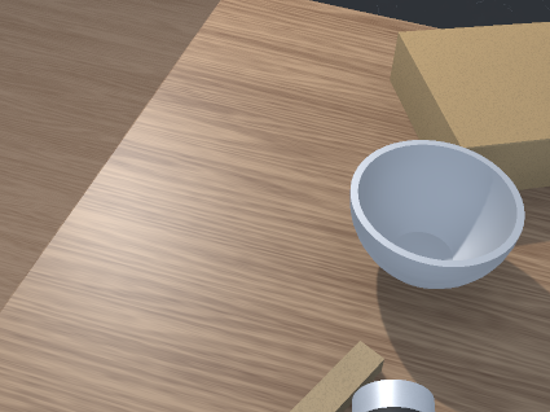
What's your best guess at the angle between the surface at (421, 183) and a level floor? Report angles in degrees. 61°
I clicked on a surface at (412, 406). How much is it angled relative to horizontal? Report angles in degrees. 17°
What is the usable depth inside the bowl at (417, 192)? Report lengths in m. 0.053 meters
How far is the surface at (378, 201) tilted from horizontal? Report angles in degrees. 58°
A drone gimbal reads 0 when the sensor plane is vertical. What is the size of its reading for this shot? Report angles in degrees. 46°
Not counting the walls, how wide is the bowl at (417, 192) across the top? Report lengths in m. 0.096 meters
